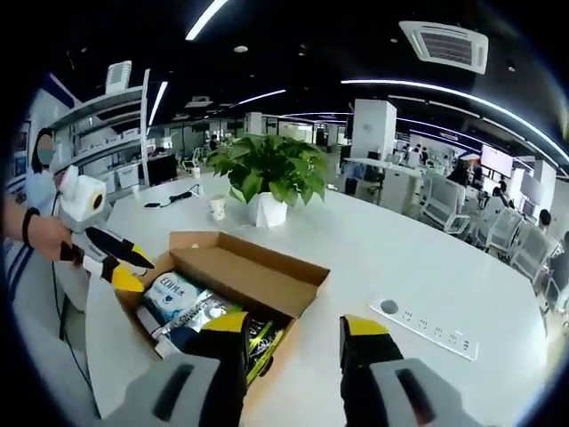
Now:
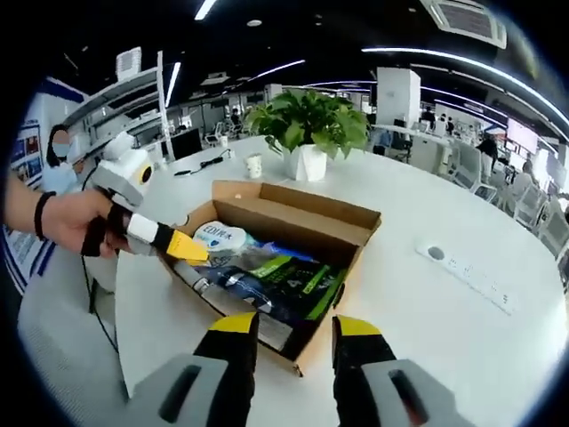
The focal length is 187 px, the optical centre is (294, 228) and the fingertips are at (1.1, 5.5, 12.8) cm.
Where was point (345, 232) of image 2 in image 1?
[288, 294]
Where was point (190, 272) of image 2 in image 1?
[150, 319]
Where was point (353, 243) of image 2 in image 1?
[289, 314]
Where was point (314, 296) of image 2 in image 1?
[252, 359]
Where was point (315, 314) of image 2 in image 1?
[249, 378]
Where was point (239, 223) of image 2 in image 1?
[194, 277]
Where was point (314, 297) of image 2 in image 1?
[252, 360]
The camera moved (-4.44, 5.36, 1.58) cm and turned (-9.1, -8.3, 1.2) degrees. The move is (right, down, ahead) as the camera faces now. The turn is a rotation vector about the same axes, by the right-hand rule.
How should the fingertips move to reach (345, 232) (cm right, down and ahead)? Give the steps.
Same point in image 1: (288, 294)
Lens distortion: too large to triangulate
Depth by eye ≈ 28.2 cm
Right of the camera ≈ 7.9 cm
Down from the camera ≈ 0.6 cm
From the fingertips = (right, down, depth) − fingertips = (7.9, 0.6, 28.2) − (1.1, 5.5, 12.8) = (6.8, -4.9, 15.4) cm
Between the fingers? no
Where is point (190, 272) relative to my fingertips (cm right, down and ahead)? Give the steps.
Same point in image 1: (150, 319)
Lens distortion: too large to triangulate
Depth by eye ≈ 26.5 cm
Right of the camera ≈ -16.8 cm
Down from the camera ≈ 7.2 cm
From the fingertips = (right, down, depth) − fingertips = (-16.8, 7.2, 26.5) − (1.1, 5.5, 12.8) = (-17.9, 1.7, 13.7) cm
Between the fingers? no
